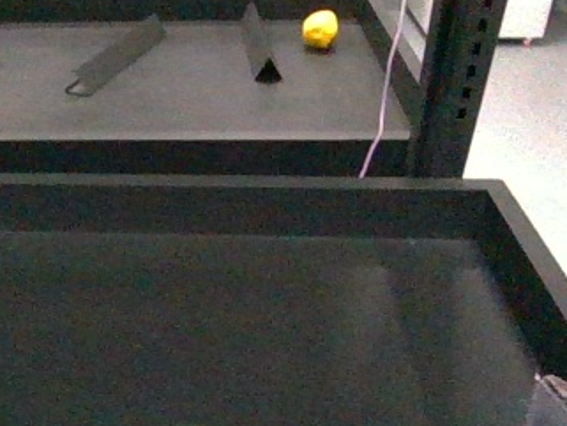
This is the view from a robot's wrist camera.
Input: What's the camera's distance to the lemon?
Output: around 142.1 cm
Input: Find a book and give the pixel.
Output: I can't find the book in this picture.
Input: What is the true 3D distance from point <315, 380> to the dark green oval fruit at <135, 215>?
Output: I can't spot any dark green oval fruit.
